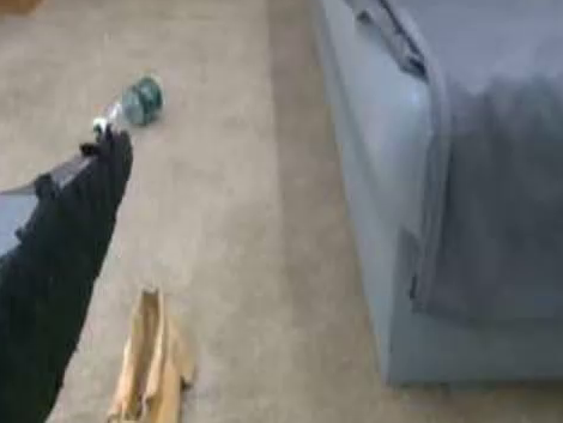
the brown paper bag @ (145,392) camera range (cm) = 64
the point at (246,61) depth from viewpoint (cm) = 145
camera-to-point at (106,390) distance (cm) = 72
